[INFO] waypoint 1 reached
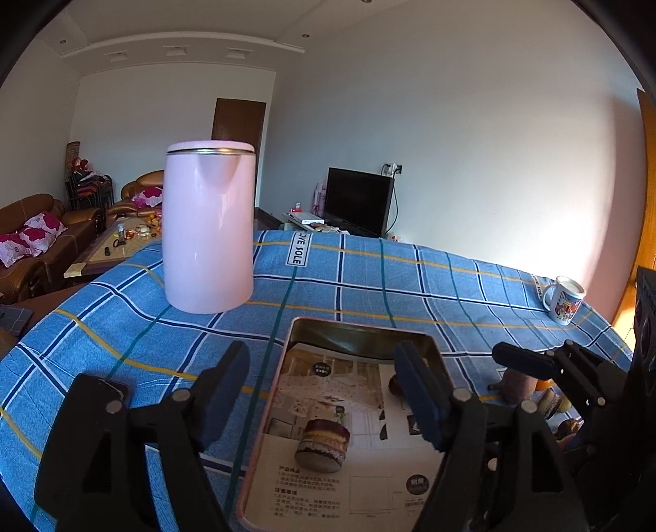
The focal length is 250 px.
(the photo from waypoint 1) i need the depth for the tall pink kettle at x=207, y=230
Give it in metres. 0.27
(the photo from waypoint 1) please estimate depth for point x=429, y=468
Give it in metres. 0.14
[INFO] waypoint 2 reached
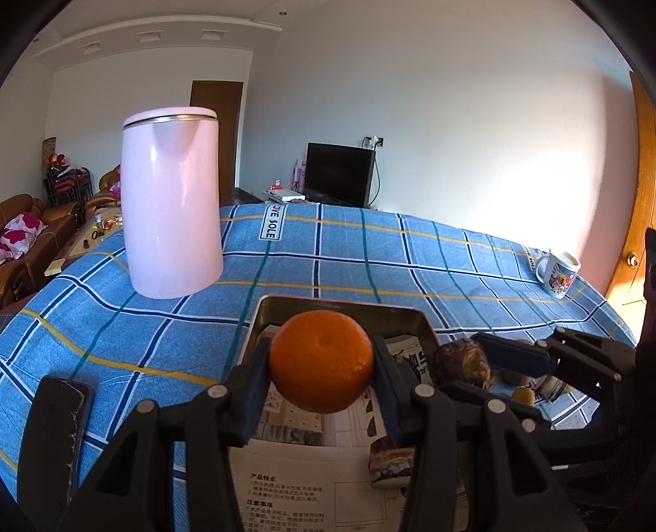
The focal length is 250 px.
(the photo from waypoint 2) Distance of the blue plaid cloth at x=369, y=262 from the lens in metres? 0.39
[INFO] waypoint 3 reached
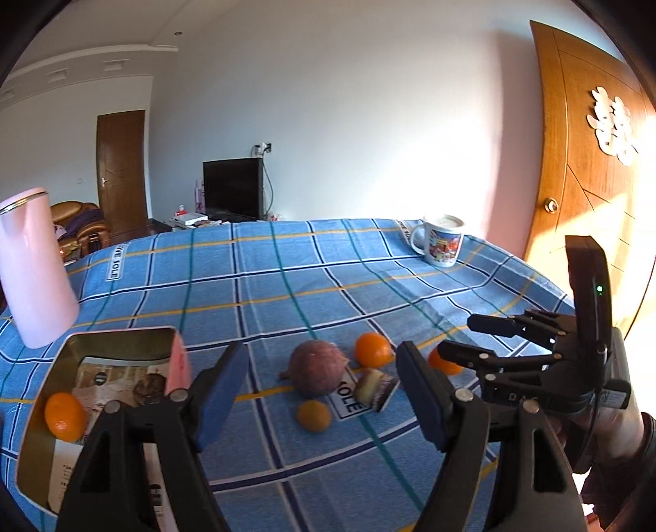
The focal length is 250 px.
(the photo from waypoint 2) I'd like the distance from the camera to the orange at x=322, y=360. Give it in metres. 0.09
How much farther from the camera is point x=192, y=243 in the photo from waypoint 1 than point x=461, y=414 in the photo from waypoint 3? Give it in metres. 0.20
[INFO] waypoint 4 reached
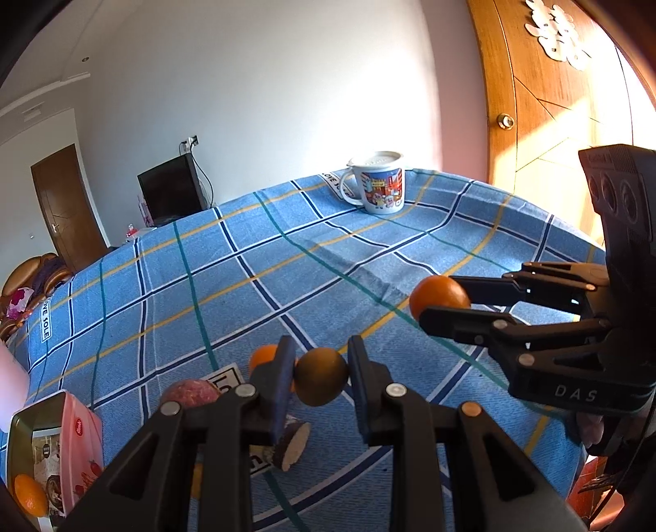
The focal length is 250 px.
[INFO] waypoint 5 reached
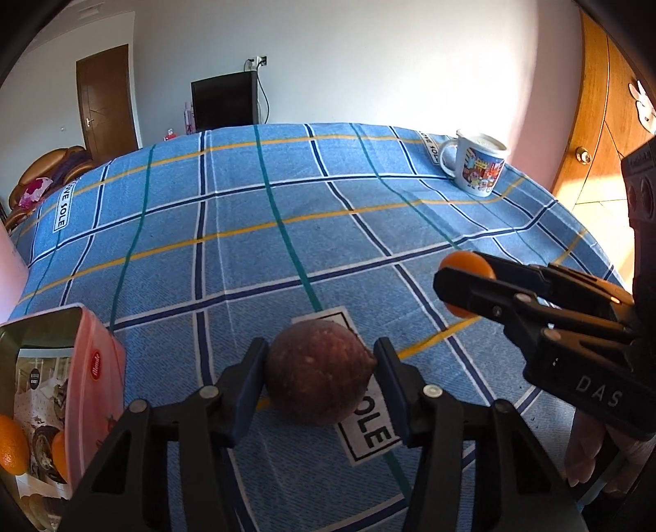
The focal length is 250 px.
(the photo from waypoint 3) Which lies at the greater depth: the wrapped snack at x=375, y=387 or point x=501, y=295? point x=501, y=295
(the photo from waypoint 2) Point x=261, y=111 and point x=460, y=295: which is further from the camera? point x=261, y=111
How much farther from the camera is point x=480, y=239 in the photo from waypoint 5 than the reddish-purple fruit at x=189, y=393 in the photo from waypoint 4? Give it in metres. 0.12
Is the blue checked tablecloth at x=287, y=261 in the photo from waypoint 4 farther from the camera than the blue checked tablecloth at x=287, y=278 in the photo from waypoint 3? No
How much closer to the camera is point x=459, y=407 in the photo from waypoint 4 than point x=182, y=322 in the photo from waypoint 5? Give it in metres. 0.08
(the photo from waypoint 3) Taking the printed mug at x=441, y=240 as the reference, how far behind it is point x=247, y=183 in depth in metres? 1.13
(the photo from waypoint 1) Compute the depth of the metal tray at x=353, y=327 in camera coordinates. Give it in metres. 0.25
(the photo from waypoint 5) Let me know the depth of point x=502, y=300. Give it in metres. 0.08
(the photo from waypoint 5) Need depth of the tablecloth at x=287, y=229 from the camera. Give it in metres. 0.23
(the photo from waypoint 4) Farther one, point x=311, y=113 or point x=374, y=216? point x=311, y=113
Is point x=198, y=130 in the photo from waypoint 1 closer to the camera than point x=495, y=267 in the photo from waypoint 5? No
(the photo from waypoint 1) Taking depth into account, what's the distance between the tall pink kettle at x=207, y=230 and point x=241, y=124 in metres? 4.32
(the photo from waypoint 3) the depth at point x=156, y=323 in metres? 0.27
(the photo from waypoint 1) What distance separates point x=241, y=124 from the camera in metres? 3.50
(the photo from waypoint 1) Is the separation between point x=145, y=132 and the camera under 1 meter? No
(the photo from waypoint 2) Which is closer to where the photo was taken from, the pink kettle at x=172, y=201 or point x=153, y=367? point x=153, y=367
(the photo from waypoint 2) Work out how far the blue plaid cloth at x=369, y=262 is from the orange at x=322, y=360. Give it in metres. 0.31
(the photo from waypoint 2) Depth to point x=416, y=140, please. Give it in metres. 1.35
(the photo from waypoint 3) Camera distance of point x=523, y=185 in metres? 0.77
